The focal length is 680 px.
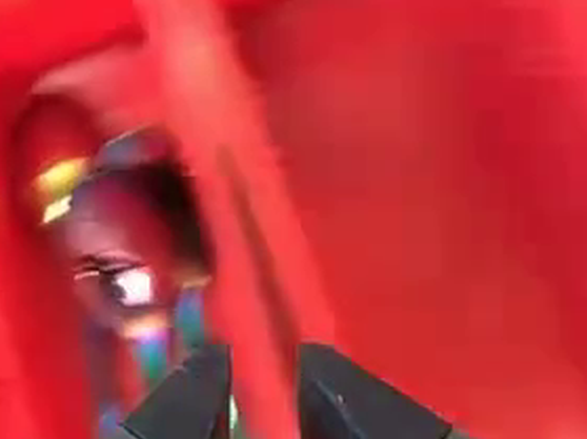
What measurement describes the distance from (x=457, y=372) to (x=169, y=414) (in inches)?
8.58

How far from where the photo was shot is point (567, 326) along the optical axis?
276mm

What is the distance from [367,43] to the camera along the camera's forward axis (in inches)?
12.16

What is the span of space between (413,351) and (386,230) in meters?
0.051

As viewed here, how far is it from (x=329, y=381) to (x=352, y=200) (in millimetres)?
206

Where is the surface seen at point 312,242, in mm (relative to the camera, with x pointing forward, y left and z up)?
(288, -7, -10)

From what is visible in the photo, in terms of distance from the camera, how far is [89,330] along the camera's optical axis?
27.3cm

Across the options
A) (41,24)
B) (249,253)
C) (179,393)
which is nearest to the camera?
(179,393)

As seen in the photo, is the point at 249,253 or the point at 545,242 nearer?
the point at 249,253

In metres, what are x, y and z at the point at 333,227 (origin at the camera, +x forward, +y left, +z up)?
(0.290, -0.016, -0.004)

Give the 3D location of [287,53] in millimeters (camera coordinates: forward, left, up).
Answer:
(310, 4, 74)

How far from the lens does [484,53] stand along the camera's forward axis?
29.9cm

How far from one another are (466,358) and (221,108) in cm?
14.0

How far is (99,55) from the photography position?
30.7 cm

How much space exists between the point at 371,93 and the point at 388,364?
11.6 centimetres

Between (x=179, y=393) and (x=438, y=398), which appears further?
(x=438, y=398)

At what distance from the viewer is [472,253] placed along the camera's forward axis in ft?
0.940

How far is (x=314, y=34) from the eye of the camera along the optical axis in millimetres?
311

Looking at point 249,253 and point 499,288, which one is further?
point 499,288

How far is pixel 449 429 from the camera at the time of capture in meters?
0.077

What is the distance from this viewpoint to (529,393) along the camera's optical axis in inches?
10.71

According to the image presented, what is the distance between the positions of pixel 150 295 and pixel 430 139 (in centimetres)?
13.5

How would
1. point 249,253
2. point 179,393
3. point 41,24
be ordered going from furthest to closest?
point 41,24
point 249,253
point 179,393
